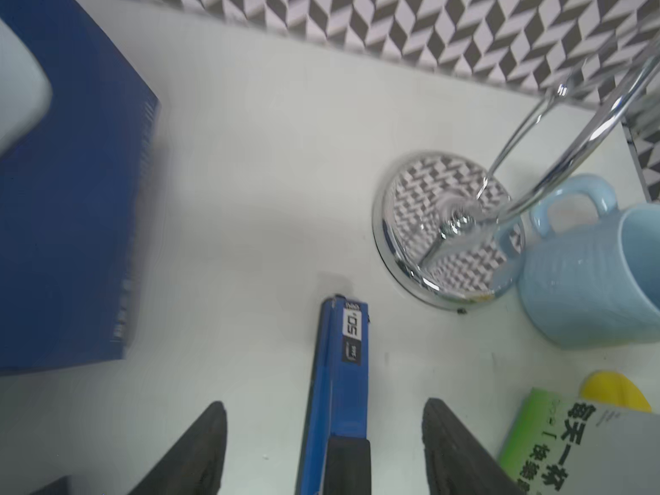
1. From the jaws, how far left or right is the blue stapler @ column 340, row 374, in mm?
Approximately 18 millimeters right.
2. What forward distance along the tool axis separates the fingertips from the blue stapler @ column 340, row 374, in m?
0.071 meters in the pointing direction.
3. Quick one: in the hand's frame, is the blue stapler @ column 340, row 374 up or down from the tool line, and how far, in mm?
Move 64 millimeters down.
